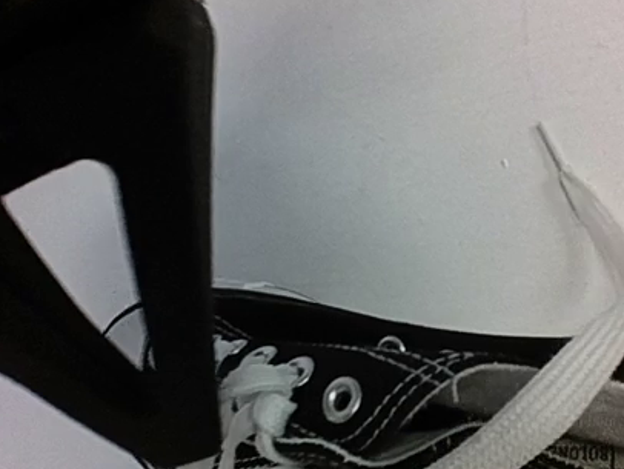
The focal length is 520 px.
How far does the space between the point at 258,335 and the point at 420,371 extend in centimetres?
6.7

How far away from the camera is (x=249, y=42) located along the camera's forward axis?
0.26 m

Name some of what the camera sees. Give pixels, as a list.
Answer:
- flat white lace (584,343)

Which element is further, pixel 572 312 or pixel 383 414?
pixel 572 312

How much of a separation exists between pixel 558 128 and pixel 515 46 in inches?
1.41

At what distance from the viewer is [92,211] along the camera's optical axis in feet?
1.11

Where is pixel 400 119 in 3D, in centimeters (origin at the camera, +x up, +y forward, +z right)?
(4.2, 18.7, 3.2)

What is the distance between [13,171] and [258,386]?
2.97 inches

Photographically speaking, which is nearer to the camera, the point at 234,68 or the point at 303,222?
the point at 303,222

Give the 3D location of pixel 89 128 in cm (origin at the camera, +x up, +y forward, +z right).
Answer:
(1.2, 5.4, -2.5)

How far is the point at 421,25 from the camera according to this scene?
19.1 cm

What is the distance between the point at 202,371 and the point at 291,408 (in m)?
0.04

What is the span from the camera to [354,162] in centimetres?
19.6

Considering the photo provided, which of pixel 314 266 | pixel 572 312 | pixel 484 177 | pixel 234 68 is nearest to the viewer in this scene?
pixel 572 312

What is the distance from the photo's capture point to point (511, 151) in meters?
0.15

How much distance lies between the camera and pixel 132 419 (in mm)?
84

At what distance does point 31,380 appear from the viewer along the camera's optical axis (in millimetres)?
76

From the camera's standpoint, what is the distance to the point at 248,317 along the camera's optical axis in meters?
0.16
